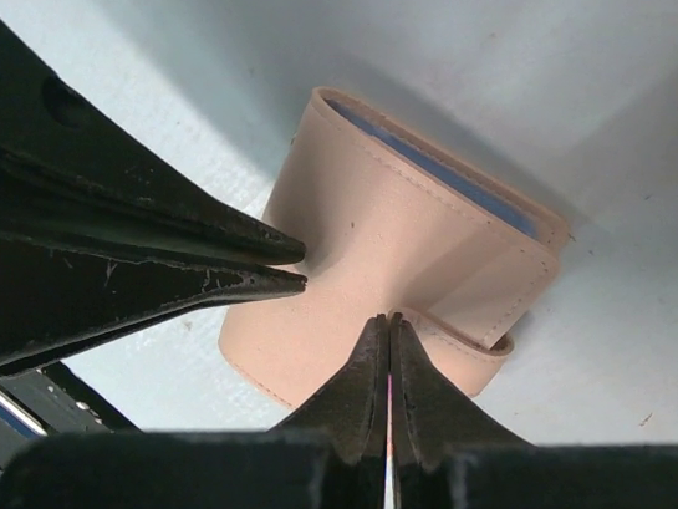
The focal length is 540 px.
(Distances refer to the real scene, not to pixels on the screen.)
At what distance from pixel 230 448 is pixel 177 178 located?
8.7cm

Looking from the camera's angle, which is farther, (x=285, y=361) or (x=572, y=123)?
(x=285, y=361)

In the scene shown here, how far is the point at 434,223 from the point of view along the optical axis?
13.6cm

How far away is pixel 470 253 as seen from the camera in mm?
136

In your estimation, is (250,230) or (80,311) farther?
(250,230)

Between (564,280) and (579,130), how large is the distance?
0.143 feet

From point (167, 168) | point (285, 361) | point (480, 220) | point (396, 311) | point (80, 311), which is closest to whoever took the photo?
point (80, 311)

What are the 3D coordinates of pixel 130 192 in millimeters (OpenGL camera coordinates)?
(-37, 11, -100)

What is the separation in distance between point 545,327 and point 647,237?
4.1 cm

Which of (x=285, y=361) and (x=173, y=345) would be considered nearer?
(x=285, y=361)

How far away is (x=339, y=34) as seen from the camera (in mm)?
138

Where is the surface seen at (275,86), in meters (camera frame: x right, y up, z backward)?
(-0.017, 0.046, -0.152)

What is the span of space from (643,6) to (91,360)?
0.834ft

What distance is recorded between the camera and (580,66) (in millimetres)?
119

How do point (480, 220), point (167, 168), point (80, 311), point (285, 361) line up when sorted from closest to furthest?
point (80, 311) < point (167, 168) < point (480, 220) < point (285, 361)

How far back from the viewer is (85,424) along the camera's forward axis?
0.289 m

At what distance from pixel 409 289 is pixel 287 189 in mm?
44

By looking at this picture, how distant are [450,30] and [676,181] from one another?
0.065 meters

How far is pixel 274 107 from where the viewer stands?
15.5 cm

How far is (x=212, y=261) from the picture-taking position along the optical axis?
0.395ft

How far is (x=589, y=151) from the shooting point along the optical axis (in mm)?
127

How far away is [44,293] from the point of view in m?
0.083

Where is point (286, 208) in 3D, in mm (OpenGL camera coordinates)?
(-14, 13, -155)
